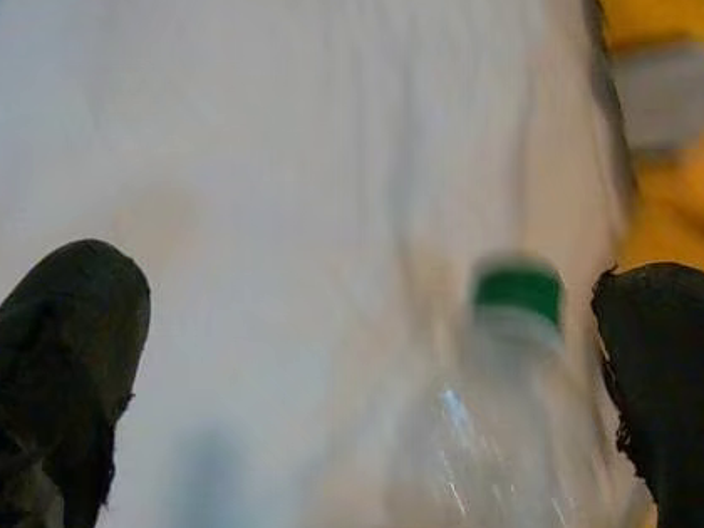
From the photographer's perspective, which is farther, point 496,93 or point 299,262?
point 496,93

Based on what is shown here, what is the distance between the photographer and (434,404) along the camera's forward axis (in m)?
0.226

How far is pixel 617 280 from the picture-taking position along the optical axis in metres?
0.102

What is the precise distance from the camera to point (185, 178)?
0.241 meters

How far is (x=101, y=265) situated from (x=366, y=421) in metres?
0.144

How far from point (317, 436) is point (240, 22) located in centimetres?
16.8

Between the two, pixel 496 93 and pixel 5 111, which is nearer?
pixel 5 111

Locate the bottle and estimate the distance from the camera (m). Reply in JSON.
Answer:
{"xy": [498, 481], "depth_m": 0.219}

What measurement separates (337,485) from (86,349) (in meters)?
0.149

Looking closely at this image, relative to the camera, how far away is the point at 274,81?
0.267 meters

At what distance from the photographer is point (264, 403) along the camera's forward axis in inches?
8.53

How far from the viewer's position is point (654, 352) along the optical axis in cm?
8.9

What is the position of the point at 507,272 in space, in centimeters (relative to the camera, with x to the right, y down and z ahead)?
(4.9, 0.3, 22.0)

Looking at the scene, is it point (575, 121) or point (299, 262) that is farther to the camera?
point (575, 121)

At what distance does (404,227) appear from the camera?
25.4cm

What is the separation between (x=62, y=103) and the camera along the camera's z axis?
0.241m

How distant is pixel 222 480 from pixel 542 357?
115mm

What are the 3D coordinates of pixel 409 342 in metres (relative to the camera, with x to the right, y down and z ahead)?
(0.019, 0.027, 0.234)
